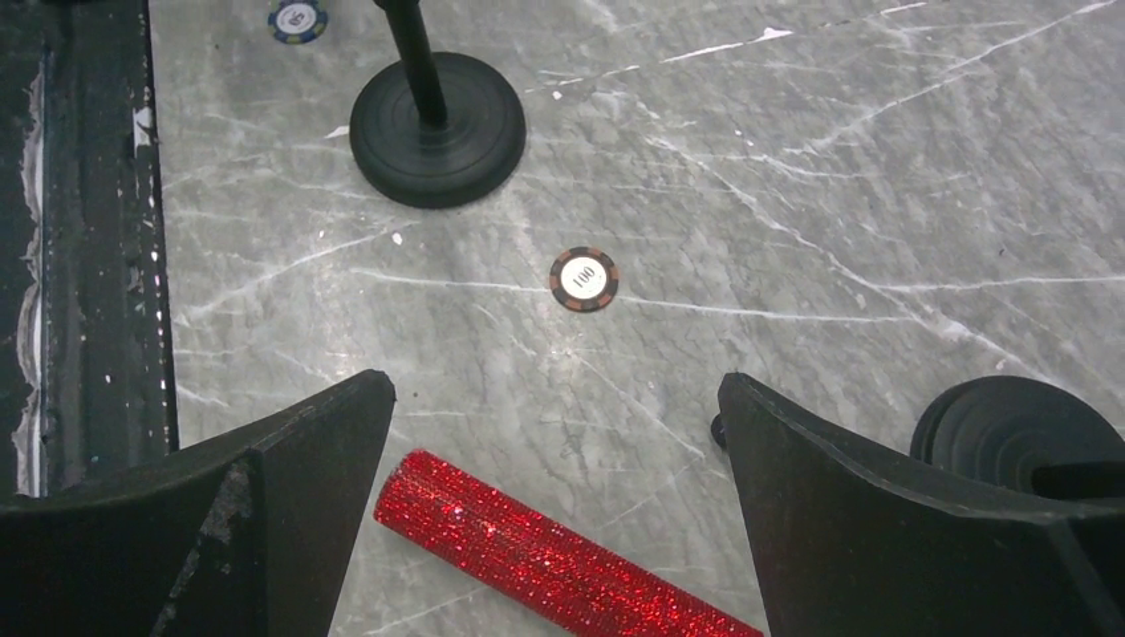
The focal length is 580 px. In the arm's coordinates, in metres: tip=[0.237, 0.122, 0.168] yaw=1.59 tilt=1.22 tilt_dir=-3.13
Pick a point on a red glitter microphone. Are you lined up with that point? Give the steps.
Red glitter microphone: at (568, 577)
Going straight down, the gripper lands at: (555, 458)
Error right in the image ≈ 0.006 m
Error up in the image ≈ -0.055 m
Image right, in the arm's axes = (cos(yaw), sin(yaw)) = (cos(1.59), sin(1.59)) = (-0.019, 1.000)
Image up, in the arm's axes = (-sin(yaw), cos(yaw)) = (-1.000, -0.019)
Move = error right × image right + error up × image up = 0.006 × (-0.019, 1.000) + (-0.055) × (-1.000, -0.019) = (0.055, 0.007) m
New position = tip + move = (0.237, 0.122) + (0.055, 0.007) = (0.292, 0.129) m
Length of the move = √(0.055² + 0.007²) = 0.055 m
Lined up (within 0.02 m)? 0.055 ≥ 0.02, so no
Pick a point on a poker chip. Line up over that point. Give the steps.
Poker chip: at (584, 271)
Going straight down, the gripper lands at: (555, 458)
Error right in the image ≈ 0.015 m
Error up in the image ≈ 0.107 m
Image right, in the arm's axes = (cos(yaw), sin(yaw)) = (cos(1.59), sin(1.59)) = (-0.019, 1.000)
Image up, in the arm's axes = (-sin(yaw), cos(yaw)) = (-1.000, -0.019)
Move = error right × image right + error up × image up = 0.015 × (-0.019, 1.000) + 0.107 × (-1.000, -0.019) = (-0.107, 0.013) m
New position = tip + move = (0.237, 0.122) + (-0.107, 0.013) = (0.130, 0.135) m
Length of the move = √((-0.107)² + 0.013²) = 0.108 m
Already lined up (within 0.02 m)? 0.108 ≥ 0.02, so no
